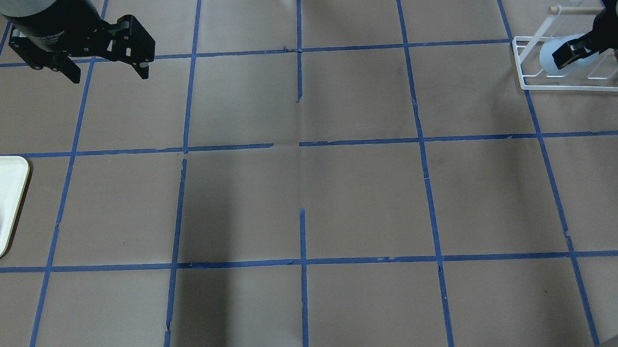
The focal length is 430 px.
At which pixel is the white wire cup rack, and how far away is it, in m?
(555, 11), 0.778 m
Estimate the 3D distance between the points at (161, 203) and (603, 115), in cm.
91.3
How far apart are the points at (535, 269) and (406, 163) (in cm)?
29.3
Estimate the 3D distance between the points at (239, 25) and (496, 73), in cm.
59.4
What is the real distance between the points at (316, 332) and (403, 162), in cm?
36.2
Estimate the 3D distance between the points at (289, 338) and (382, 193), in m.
0.316
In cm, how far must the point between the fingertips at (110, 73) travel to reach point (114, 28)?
11.2
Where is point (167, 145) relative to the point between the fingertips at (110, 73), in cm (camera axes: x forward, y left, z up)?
33.8, 2.3, -9.0
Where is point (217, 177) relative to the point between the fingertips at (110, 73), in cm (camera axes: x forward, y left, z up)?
30.3, -8.8, -15.6
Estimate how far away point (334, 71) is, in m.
0.951
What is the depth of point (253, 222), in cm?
82.6
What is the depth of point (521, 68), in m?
0.921
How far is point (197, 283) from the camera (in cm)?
77.7
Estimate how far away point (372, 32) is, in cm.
99.1
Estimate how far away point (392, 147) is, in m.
0.868
